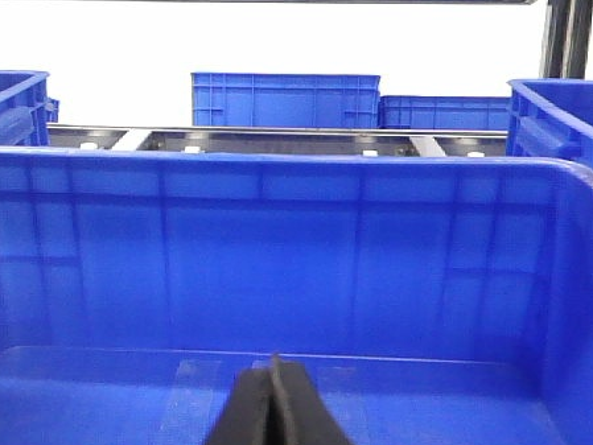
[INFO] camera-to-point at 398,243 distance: 0.471 m
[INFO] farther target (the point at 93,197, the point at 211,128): the point at 211,128
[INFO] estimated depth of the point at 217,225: 0.463 m
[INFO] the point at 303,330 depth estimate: 0.496 m
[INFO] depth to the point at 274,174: 0.450 m
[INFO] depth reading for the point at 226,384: 0.469 m
